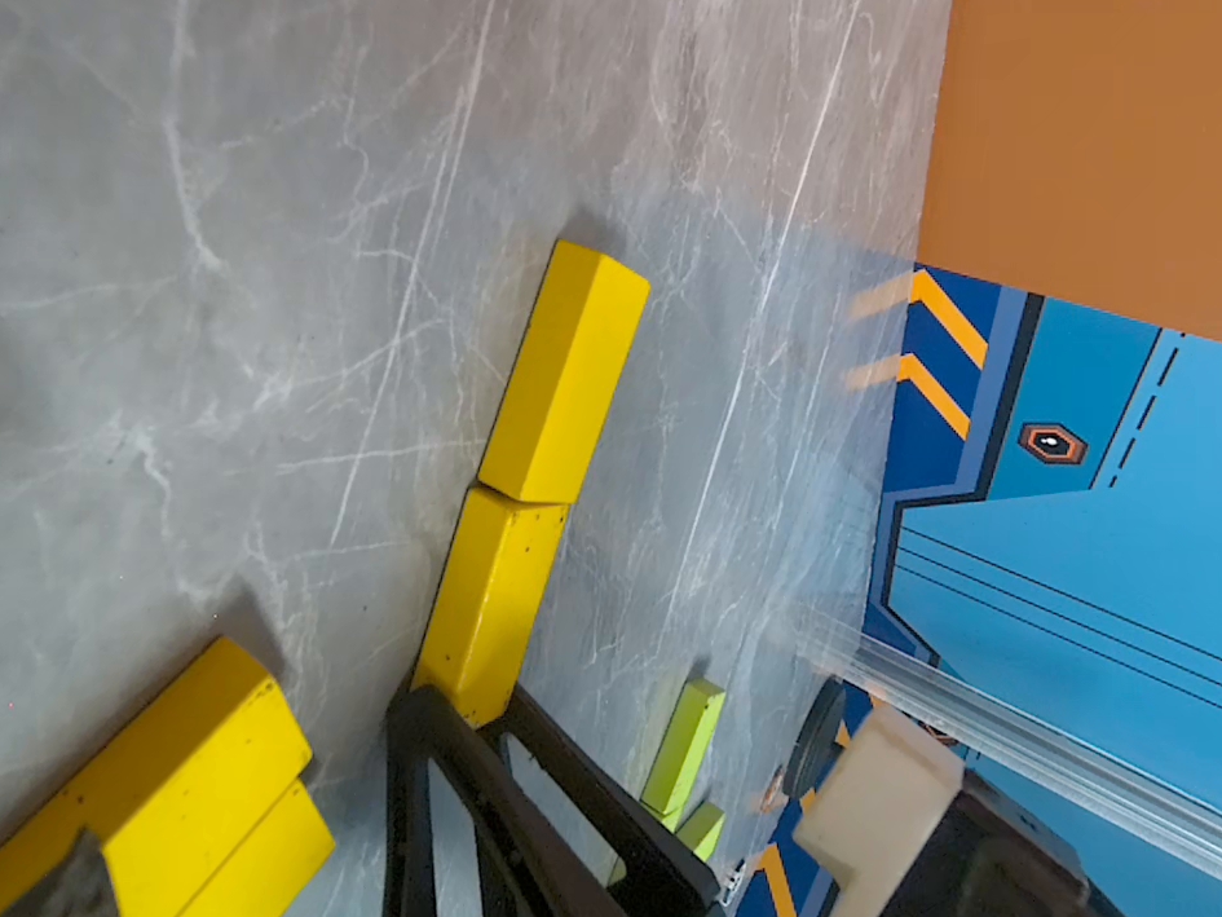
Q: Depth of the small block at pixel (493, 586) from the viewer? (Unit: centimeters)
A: Roughly 21.7 centimetres from the viewpoint.
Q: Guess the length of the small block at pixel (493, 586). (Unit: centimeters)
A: 5.2 centimetres end to end.
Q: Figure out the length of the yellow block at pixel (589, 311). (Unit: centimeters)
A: 5.9 centimetres or so.
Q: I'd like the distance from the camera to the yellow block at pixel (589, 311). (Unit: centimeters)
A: 21.1 centimetres.
